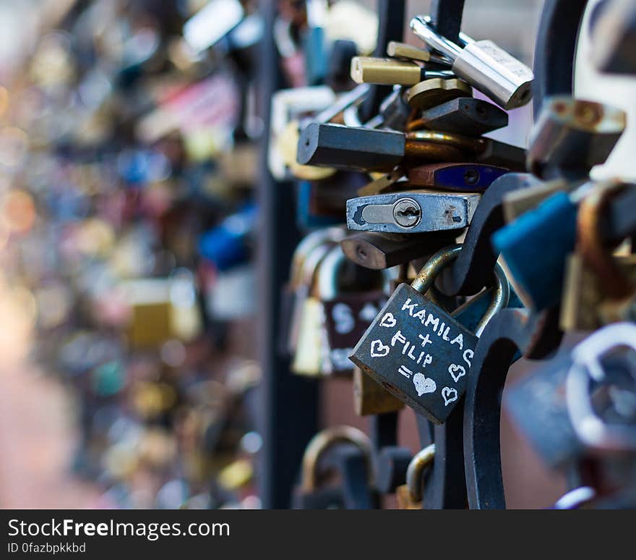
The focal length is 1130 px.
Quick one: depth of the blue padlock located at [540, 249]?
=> 34.8 cm
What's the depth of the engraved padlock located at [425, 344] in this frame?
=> 41.0 cm
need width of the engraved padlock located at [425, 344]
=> 3.9 cm
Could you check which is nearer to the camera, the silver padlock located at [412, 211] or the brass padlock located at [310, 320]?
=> the silver padlock
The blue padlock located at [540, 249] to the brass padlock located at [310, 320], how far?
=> 24.5 cm
